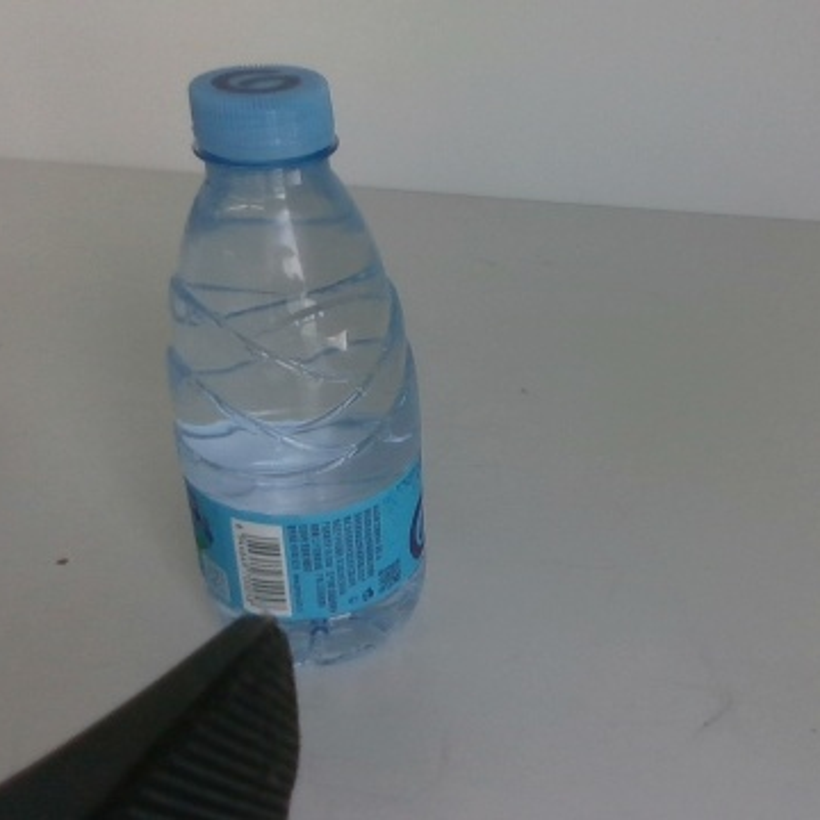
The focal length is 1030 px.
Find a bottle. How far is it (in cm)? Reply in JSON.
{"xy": [292, 372], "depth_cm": 25.0}
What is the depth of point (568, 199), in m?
0.620
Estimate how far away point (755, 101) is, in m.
0.578
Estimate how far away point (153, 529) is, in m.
0.345
